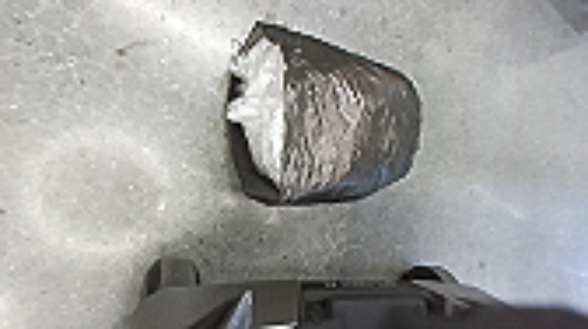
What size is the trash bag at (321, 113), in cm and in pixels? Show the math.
Actual span ≈ 33.2 cm
Edge pixels: (225, 113), (418, 113)
Apparent span = 418 - 225 = 193 px
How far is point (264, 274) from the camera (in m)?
0.639
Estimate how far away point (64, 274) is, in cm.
52.0
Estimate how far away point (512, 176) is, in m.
1.043
